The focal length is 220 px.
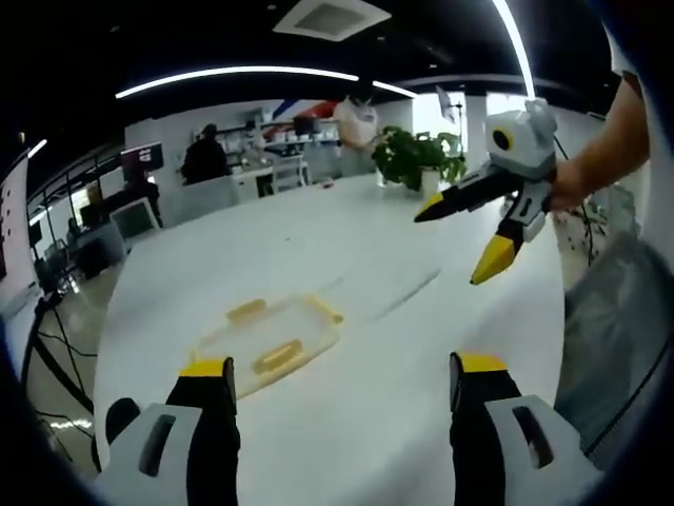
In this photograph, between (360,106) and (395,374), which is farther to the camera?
(360,106)

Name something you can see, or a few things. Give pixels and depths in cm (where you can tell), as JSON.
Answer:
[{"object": "white table", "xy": [348, 242], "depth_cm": 49.5}, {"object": "clear plastic food container", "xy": [273, 343]}, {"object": "potted plant", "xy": [416, 159], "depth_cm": 71.1}]

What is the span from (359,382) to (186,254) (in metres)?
0.55

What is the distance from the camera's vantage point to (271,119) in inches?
165.86

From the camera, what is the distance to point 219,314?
296 millimetres

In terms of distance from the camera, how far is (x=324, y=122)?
168.37 inches

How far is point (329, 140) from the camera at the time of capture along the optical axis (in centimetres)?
449.8

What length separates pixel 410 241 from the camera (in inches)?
18.86

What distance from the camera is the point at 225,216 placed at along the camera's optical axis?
0.81 meters

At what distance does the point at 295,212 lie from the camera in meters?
0.75

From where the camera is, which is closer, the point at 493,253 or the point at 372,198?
the point at 493,253

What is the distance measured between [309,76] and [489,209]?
15.719 ft

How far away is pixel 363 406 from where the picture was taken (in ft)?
0.57

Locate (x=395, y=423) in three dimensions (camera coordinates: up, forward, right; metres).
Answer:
(-0.151, 0.153, 0.047)

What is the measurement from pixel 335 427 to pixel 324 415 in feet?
0.05

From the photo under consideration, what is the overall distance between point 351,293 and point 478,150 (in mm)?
5538

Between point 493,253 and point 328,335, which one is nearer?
point 493,253

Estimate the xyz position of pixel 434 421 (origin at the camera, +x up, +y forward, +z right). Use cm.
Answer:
(-15.1, 14.8, 8.3)
